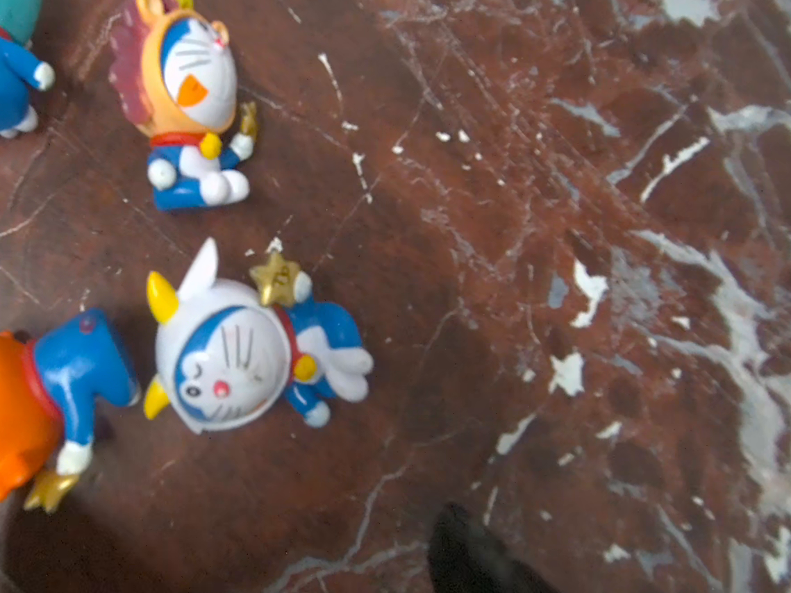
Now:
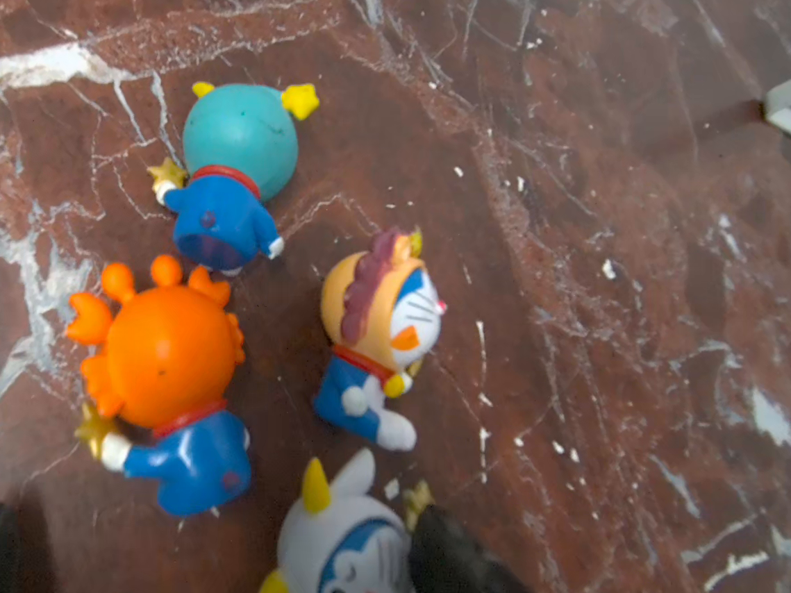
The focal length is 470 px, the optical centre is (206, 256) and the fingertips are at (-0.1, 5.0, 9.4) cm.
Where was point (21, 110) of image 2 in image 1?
out of view
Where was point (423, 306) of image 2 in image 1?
[194, 50]
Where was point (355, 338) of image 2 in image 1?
[148, 117]
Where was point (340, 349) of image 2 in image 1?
[155, 140]
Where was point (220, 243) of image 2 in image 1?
out of view
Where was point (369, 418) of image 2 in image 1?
[185, 185]
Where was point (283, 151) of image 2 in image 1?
out of view
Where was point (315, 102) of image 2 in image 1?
out of view
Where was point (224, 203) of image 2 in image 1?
out of view
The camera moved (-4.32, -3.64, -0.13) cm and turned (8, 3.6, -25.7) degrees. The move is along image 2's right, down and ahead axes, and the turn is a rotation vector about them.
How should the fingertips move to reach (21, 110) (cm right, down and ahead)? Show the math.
Match in image 1: out of view, so can't triangulate
Depth by eye ≈ 12.4 cm
Right of the camera ≈ -4.9 cm
Down from the camera ≈ -3.6 cm
From the fingertips = (right, down, depth) - fingertips = (-4.9, -3.6, 12.4) - (-0.1, 5.0, 9.4) = (-4.8, -8.6, 3.0) cm
Between the fingers? no
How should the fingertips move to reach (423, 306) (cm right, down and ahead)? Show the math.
Match in image 1: (194, 50)
Lens distortion: small
With the camera's turn undone = (194, 50) rotated by (-8, -3.6, 25.7) degrees = (239, 130)
Shift in x = 239 - 423 = -184 px
Pixels from centre = 239 - 206 = 33 px
Depth = (focal length * move right - pixels from centre * move ahead) / shift = (470 * (-4.32) - 33 * (-0.13)) / (-184) = (-2030.4 - (-4.29)) / (-184) = -2026.11 / (-184) = 11.0 cm
Right of the camera = (x - centre x) * depth / focal length = (423 - 206) * 11.0 / 470 = 5.1 cm
Down from the camera = (y - centre y) * depth / focal length = (306 - 256) * 11.0 / 470 = 1.2 cm
From the fingertips = (right, down, depth) - fingertips = (5.1, 1.2, 11.0) - (-0.1, 5.0, 9.4) = (5.2, -3.8, 1.6) cm
Between the fingers? no
